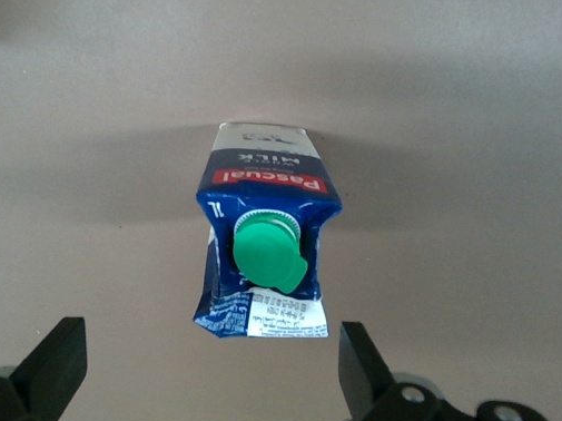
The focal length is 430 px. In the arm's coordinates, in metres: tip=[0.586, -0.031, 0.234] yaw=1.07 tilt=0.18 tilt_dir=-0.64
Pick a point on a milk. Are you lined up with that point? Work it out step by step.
Milk: pixel (265, 245)
Spot straight below the gripper: (220, 293)
Offset right in the image ≈ 0.021 m
Offset up in the image ≈ 0.028 m
Image right, in the arm's axes = (cos(yaw), sin(yaw)) = (cos(1.07), sin(1.07)) = (0.480, 0.877)
Image up, in the arm's axes = (-sin(yaw), cos(yaw)) = (-0.877, 0.480)
Move = offset right × image right + offset up × image up = 0.021 × (0.480, 0.877) + 0.028 × (-0.877, 0.480) = (-0.014, 0.032) m
Goal = tip + move = (0.586, -0.031) + (-0.014, 0.032) = (0.572, 0.001) m
Distance to move = √((-0.014)² + 0.032²) = 0.035 m
Lined up (within 0.02 m)? 0.035 ≥ 0.02, so no
